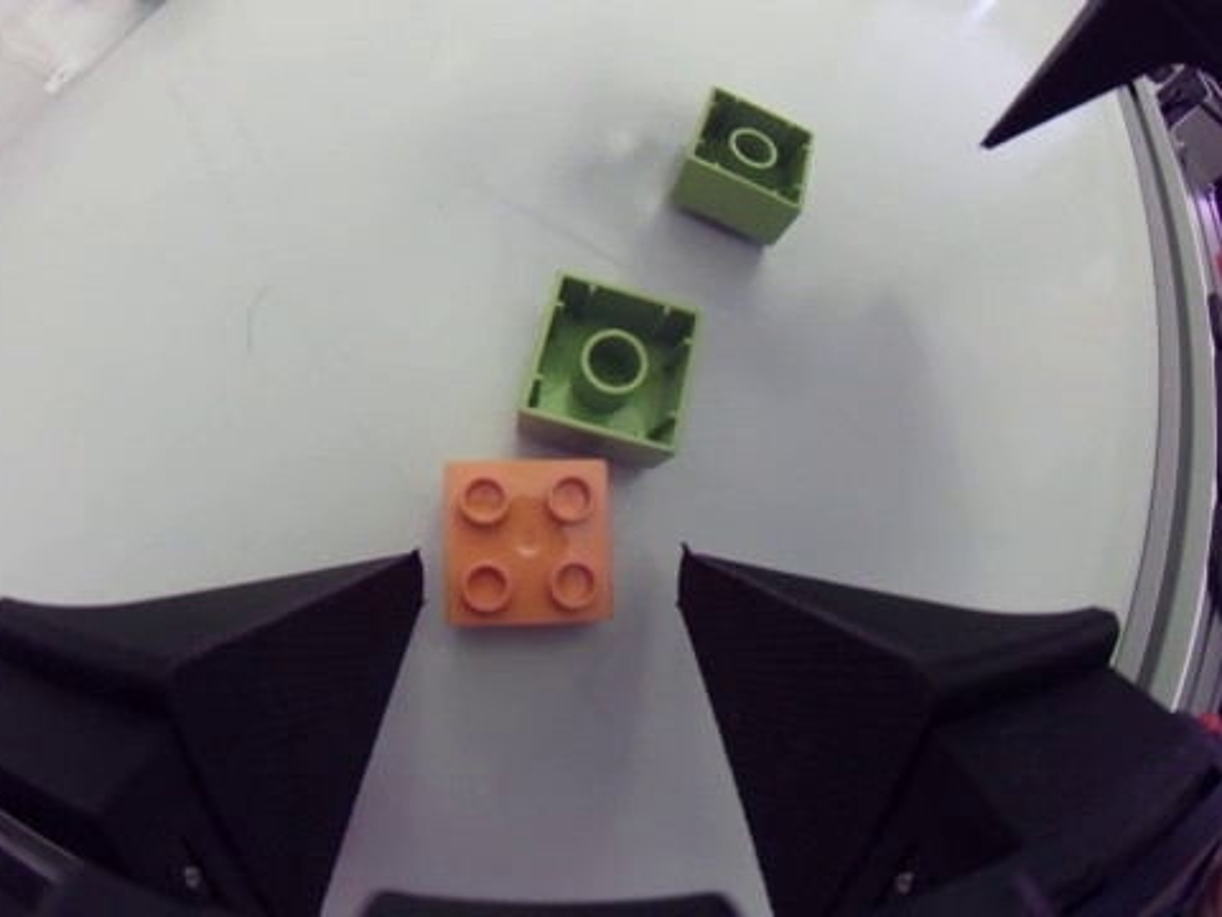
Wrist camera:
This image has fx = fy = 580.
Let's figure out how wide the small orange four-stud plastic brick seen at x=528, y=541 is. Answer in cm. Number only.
3.1
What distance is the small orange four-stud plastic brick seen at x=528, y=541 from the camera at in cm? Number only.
10.4
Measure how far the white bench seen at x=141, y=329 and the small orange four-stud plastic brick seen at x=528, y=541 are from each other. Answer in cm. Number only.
12.0
